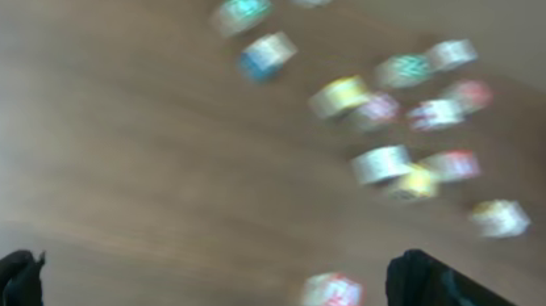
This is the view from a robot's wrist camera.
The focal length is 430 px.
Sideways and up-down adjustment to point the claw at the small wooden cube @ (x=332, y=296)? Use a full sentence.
Aiming the tool tip at the small wooden cube @ (x=332, y=296) without moving forward requires 10.2 cm to the right and 24.2 cm down.
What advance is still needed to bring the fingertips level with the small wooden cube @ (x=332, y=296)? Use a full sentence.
Depth-wise, along the approach, the small wooden cube @ (x=332, y=296) lies in front of the fingers by 20.8 cm.
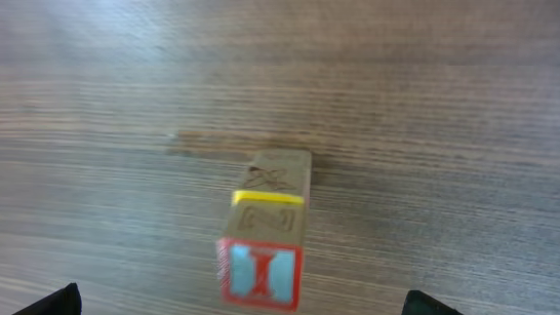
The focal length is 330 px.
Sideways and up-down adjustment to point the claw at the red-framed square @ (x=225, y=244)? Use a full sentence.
Aiming the tool tip at the red-framed square without moving forward requires 0.6 cm to the left and 0.1 cm up.
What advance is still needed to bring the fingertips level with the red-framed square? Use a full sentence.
Depth-wise, along the approach, the red-framed square lies in front of the fingers by 2.8 cm.
